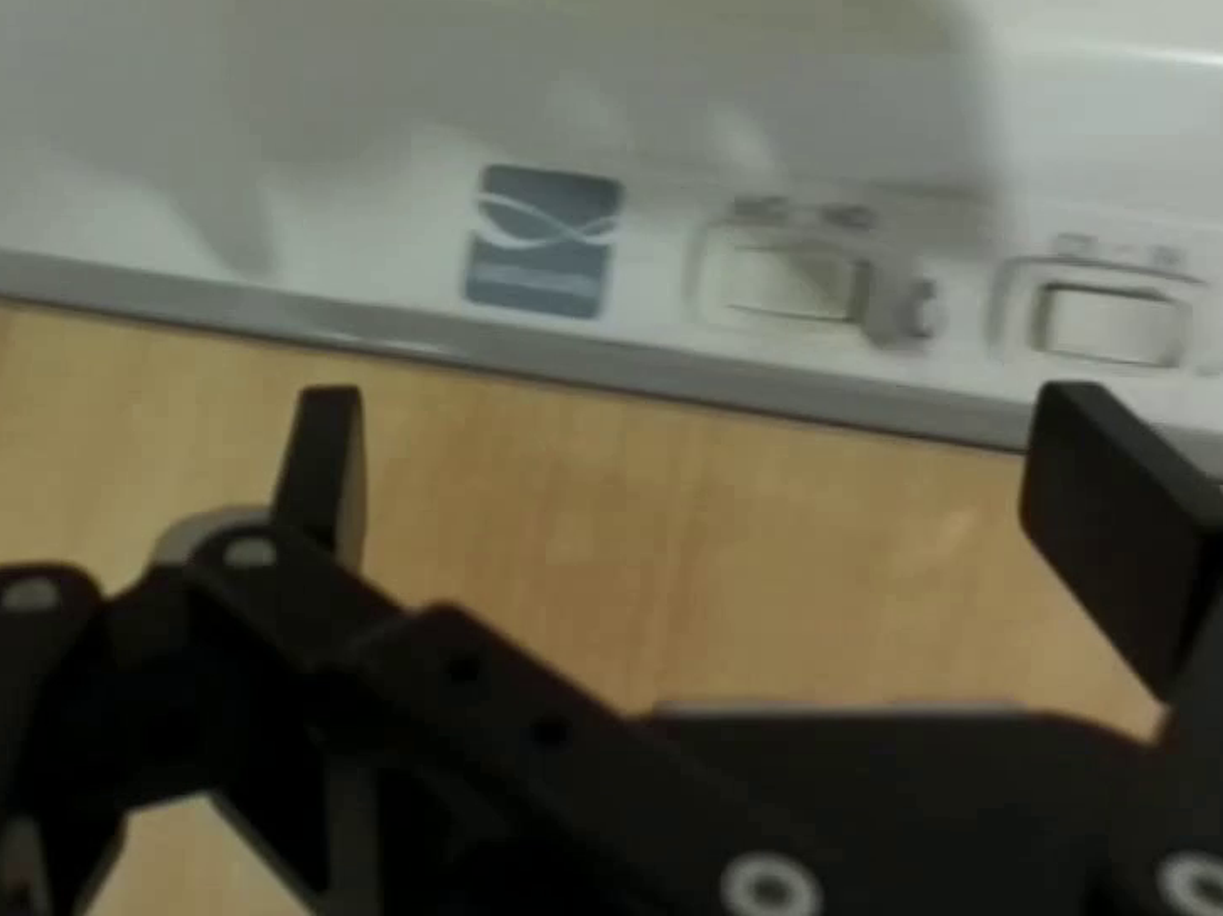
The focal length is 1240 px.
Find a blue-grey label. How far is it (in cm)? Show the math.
Location: (544, 241)
Edge pixels: (530, 312), (555, 171)
Span in pixels = √((555 − 530)² + (312 − 171)²) = 143 px
Physical span ≈ 2.3 cm
Depth = focal length × physical span ÷ span in pixels = 1240 × 2.3 ÷ 143 = 19.9 cm
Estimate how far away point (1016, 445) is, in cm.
18.6
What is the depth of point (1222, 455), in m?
0.182
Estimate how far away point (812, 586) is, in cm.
18.0
